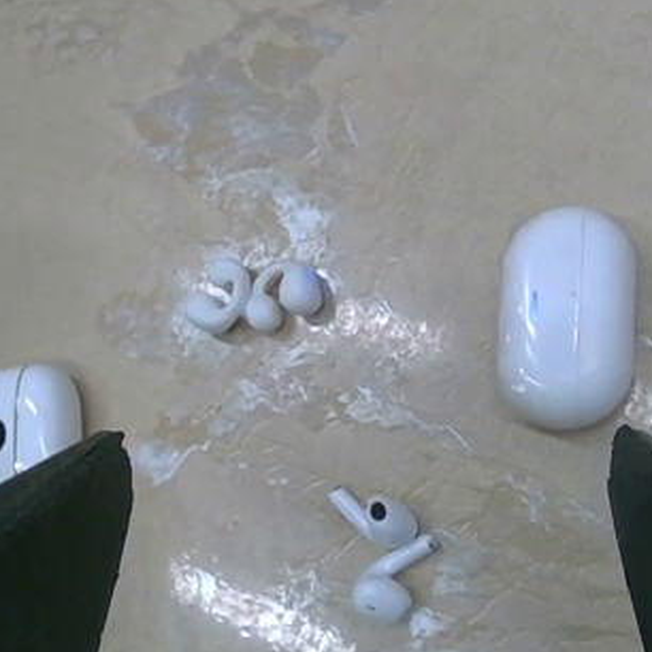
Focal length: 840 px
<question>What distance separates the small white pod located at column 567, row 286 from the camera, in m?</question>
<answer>Seen from the camera, the small white pod located at column 567, row 286 lies at a depth of 0.243 m.</answer>
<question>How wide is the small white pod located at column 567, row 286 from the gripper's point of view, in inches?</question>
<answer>For the small white pod located at column 567, row 286, the width is 1.5 in.</answer>
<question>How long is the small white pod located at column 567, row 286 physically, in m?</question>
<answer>Measured along its longest side, the small white pod located at column 567, row 286 is about 0.066 m.</answer>
